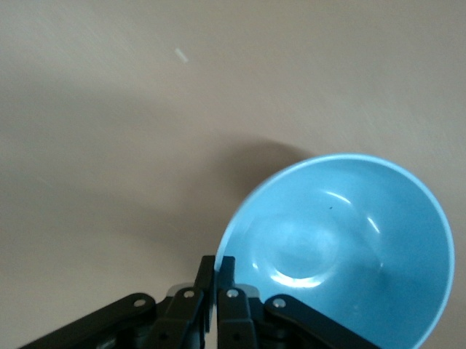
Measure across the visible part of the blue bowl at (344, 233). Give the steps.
Real span ≈ 12.0 cm
Edges: (246, 199), (451, 280)
Span in the image = √((451 - 246)² + (280 - 199)²) = 220 px
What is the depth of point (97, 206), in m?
0.214
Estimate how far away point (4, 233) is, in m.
0.216
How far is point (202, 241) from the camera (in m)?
0.222
